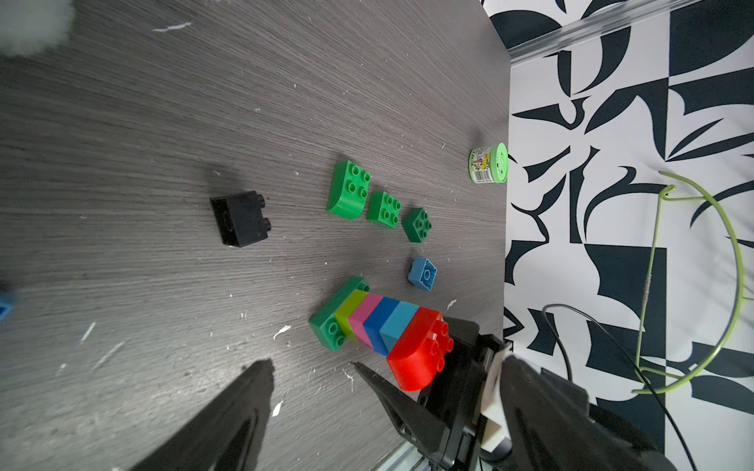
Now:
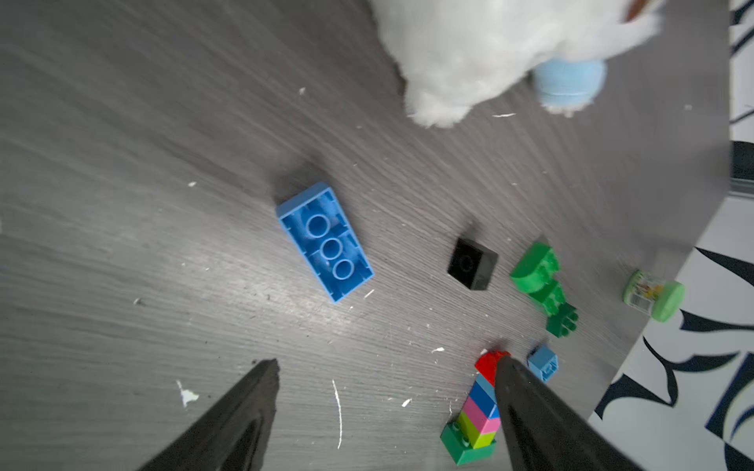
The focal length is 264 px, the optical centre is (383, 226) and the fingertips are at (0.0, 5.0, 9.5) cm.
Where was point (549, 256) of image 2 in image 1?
[350, 169]
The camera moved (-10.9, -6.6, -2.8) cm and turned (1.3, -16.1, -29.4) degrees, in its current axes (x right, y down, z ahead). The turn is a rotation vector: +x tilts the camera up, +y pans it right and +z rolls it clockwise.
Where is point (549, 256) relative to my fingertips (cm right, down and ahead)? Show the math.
Same point in image 1: (350, 169)
Lens distortion: small
Corrected for the turn = (350, 169) rotated by (-1.3, 16.1, 29.4) degrees = (453, 184)
Parallax in x = 453 - 549 = -96 px
Pixels from centre = 453 - 383 = 70 px
Depth = (focal length · move right - pixels from centre · move ahead) / parallax = (264 · (-10.9) - 70 · (-2.8)) / (-96) = (-2877.6 - (-196)) / (-96) = -2681.6 / (-96) = 27.9 cm
Right of the camera ≈ 17.5 cm
Down from the camera ≈ 2.9 cm
From the fingertips = (right, down, depth) - fingertips = (17.5, 2.9, 27.9) - (0.0, 5.0, 9.5) = (17.5, -2.1, 18.4) cm
Is that point where the fingertips would close? no
